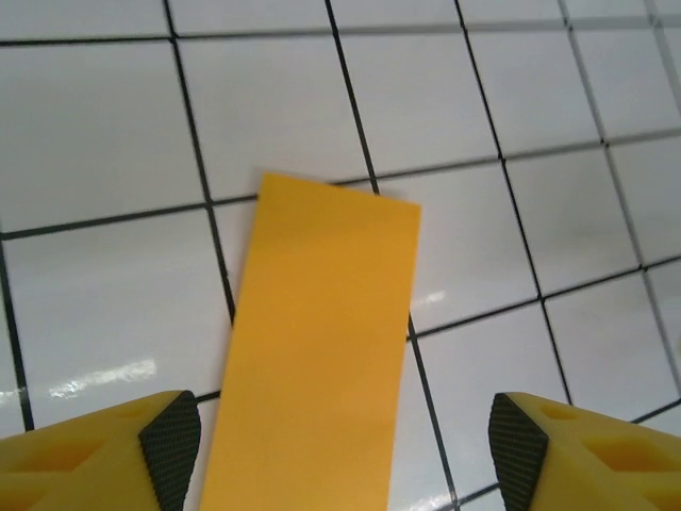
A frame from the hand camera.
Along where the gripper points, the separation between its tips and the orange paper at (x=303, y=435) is 0.088 m.
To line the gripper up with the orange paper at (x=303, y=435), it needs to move 0.020 m to the left.
